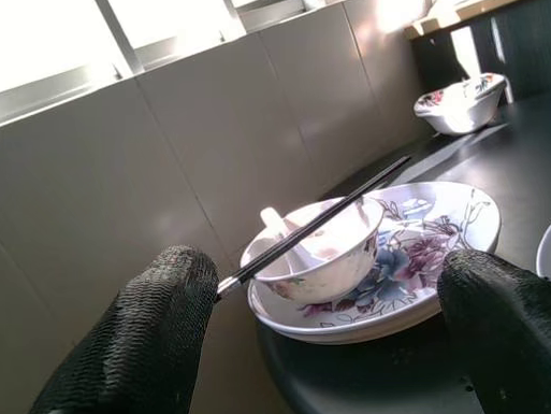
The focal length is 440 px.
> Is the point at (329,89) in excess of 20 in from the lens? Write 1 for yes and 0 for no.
1
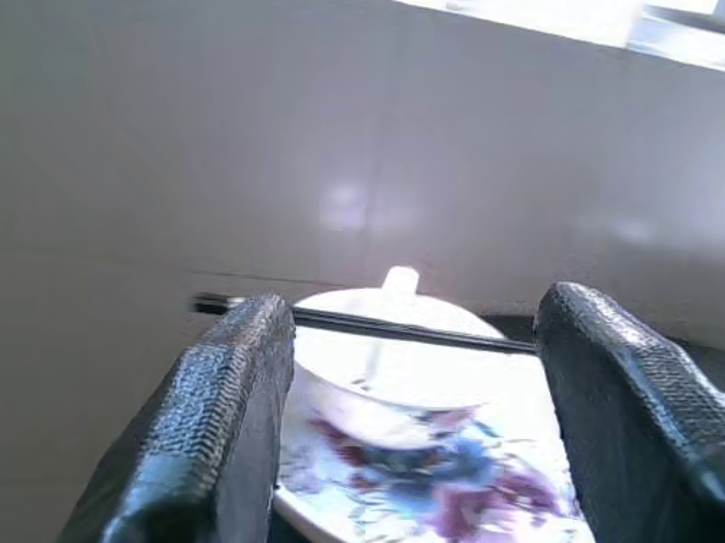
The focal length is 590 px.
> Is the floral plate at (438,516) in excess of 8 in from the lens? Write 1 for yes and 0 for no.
1
